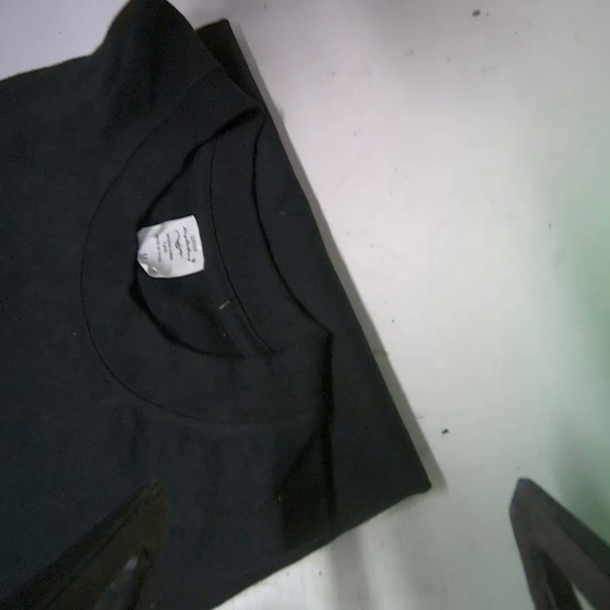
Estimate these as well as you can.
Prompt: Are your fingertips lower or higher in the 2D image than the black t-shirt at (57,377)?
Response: lower

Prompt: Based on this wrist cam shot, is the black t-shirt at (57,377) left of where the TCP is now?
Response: yes

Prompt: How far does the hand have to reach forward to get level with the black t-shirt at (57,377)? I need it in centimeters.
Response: 6.3 centimeters

